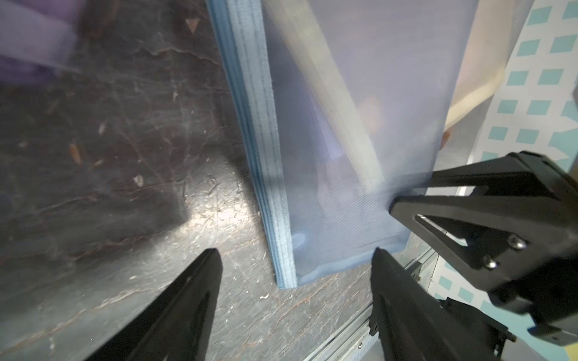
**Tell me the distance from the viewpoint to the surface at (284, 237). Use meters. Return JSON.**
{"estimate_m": 0.137}

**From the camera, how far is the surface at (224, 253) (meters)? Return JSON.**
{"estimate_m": 0.127}

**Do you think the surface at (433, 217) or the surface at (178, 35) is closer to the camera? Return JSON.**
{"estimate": "surface at (178, 35)"}

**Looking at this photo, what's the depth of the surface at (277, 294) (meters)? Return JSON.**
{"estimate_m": 0.170}

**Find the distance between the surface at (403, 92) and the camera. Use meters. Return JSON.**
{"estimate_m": 0.116}

